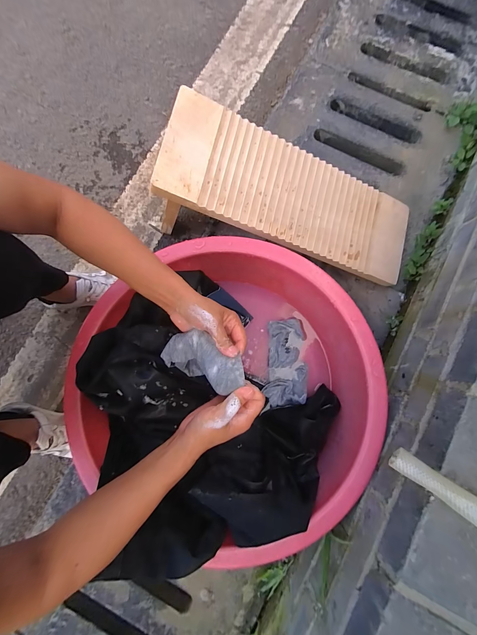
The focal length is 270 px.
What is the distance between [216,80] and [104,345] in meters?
0.756

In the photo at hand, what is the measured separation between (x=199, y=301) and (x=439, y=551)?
407 mm

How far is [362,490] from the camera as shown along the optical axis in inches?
16.83

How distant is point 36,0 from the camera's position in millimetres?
769

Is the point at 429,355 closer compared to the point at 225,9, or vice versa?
the point at 429,355

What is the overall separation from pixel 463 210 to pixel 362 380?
434mm

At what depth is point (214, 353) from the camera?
0.365 meters

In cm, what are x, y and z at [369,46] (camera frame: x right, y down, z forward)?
(36.1, -74.6, 73.3)

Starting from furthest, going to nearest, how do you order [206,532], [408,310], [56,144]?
1. [56,144]
2. [408,310]
3. [206,532]

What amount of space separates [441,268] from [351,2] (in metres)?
0.822

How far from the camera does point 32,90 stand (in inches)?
28.12

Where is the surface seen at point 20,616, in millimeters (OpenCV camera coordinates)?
(-212, 291, 259)

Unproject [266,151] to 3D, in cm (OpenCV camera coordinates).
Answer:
(5.5, -32.2, 51.8)

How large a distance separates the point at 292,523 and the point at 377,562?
0.112 m

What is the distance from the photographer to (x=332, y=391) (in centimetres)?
54.1

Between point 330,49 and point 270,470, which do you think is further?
point 330,49

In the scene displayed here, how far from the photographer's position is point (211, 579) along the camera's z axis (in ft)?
1.816

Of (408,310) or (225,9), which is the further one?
(225,9)

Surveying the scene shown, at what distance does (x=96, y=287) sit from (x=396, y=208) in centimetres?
69.1

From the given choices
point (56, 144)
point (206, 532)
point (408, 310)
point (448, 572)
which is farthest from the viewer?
point (56, 144)

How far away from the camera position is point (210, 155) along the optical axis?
476mm

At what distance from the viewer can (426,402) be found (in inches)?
15.60

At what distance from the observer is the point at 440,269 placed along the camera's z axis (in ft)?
1.761
